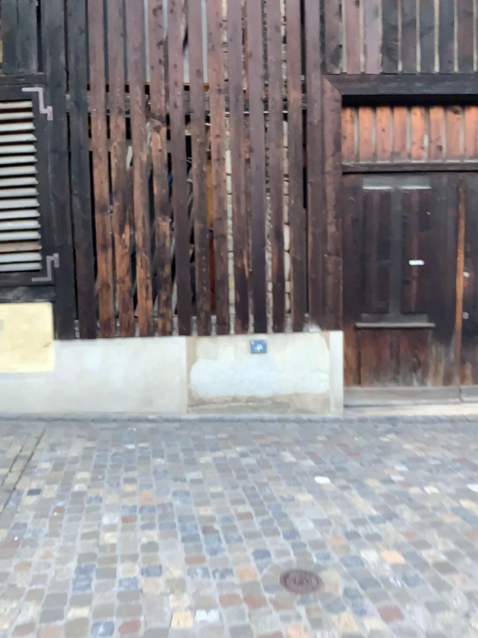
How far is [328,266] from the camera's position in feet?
16.0

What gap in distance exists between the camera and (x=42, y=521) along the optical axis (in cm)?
286

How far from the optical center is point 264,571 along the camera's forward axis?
242 centimetres

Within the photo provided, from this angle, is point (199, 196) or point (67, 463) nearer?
point (67, 463)

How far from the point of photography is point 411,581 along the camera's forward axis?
2.34 meters

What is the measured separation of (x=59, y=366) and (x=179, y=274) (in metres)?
1.33

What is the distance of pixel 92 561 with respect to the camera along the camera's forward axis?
8.16 ft

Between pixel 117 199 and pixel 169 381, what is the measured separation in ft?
5.50

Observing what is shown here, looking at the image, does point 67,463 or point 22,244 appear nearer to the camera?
point 67,463

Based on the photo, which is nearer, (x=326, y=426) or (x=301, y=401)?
(x=326, y=426)

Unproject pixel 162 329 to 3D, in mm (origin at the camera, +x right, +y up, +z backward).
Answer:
(-685, -152, -4824)

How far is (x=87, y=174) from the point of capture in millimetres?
4648

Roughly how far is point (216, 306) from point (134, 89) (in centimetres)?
201

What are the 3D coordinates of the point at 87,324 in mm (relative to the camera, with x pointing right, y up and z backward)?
(-1335, -106, -4746)

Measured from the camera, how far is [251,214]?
4809 millimetres

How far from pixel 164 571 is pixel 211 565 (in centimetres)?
21

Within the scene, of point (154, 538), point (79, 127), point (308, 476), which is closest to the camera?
point (154, 538)

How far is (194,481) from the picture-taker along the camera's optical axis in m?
3.41

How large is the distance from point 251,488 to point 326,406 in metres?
1.84

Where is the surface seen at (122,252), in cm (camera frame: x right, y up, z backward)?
(-102, 53, -474)

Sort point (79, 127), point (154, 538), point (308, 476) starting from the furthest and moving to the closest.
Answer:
point (79, 127) > point (308, 476) > point (154, 538)

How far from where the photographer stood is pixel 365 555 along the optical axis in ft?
8.34

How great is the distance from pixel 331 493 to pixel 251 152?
2996 mm
